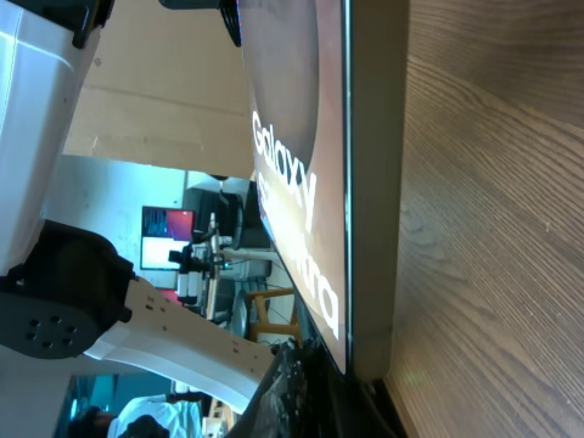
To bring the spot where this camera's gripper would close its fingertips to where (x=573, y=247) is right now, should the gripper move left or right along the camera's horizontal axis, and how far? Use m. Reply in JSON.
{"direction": "right", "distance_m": 0.195}

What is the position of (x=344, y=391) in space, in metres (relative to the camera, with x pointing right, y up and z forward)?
(0.009, -0.029, 0.067)

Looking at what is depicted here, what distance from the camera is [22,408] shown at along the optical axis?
4052 mm

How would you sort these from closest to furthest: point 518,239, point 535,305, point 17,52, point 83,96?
point 17,52
point 535,305
point 518,239
point 83,96

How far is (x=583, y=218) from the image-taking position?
0.859 ft

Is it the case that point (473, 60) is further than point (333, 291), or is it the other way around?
point (473, 60)

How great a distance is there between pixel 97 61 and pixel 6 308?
2.115ft

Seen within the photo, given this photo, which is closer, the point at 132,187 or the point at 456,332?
the point at 456,332

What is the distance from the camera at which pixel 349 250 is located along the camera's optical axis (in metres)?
0.061

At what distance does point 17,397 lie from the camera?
406.8 cm

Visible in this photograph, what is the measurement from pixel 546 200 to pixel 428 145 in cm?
18.1

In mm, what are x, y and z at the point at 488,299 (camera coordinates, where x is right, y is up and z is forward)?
(177, -73, 342)

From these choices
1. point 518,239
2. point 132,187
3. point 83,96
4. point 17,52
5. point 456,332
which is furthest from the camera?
point 132,187

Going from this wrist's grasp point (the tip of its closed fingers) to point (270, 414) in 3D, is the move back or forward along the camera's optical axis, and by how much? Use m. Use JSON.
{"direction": "back", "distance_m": 0.034}

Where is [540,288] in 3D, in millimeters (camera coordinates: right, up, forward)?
(192, -54, 290)

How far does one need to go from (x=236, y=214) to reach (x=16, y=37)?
3.651m

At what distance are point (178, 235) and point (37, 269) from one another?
2635 millimetres

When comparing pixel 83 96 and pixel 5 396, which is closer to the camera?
pixel 83 96

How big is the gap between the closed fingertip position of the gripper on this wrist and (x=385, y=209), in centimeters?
5.2

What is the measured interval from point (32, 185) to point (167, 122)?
0.617 m

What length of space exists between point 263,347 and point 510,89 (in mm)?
369

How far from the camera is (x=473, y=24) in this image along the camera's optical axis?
0.391 metres

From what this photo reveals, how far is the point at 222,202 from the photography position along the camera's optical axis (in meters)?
3.879

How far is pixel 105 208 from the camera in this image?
12.821 ft

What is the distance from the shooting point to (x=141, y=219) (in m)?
2.798

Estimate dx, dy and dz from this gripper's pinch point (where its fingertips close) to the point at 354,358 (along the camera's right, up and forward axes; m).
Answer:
(0.004, 0.010, -0.026)

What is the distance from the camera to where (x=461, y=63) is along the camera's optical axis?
406mm
